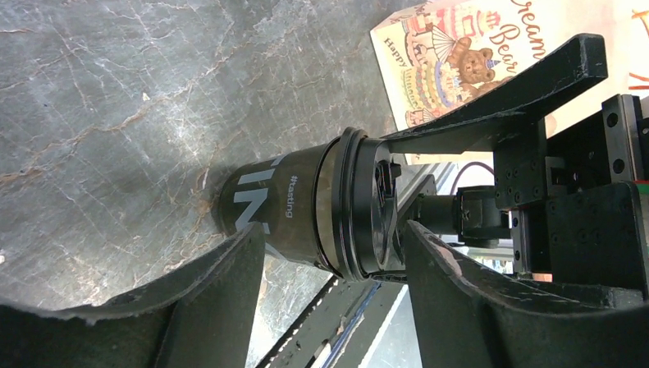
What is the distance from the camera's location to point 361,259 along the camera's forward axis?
0.180 meters

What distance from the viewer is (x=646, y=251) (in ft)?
0.398

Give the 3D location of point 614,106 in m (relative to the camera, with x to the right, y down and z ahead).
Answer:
(0.122, -0.033, 0.143)

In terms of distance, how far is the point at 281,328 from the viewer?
0.305 metres

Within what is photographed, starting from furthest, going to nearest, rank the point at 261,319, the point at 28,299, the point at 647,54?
the point at 647,54
the point at 261,319
the point at 28,299

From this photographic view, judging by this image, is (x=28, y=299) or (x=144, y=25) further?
(x=144, y=25)

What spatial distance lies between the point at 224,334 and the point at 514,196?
0.182 metres

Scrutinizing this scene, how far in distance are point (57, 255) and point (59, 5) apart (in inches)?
4.85

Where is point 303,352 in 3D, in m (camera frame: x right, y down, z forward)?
(-0.019, 0.156, 0.328)

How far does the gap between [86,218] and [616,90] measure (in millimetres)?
490

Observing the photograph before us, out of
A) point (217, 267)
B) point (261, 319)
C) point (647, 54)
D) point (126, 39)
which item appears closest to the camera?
point (217, 267)

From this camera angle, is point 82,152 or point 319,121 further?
point 319,121

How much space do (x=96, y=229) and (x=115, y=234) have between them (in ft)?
0.033

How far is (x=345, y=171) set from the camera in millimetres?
178

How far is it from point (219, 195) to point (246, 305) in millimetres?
153

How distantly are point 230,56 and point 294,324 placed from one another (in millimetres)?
232

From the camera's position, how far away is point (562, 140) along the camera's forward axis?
183mm

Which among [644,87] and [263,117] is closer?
[263,117]

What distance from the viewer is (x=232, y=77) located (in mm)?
269

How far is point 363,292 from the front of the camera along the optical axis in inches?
16.70

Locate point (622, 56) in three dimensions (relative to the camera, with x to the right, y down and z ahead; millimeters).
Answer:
(308, -132, 352)

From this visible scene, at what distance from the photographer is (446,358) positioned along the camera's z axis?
8.6cm

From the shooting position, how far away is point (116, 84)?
0.200 metres
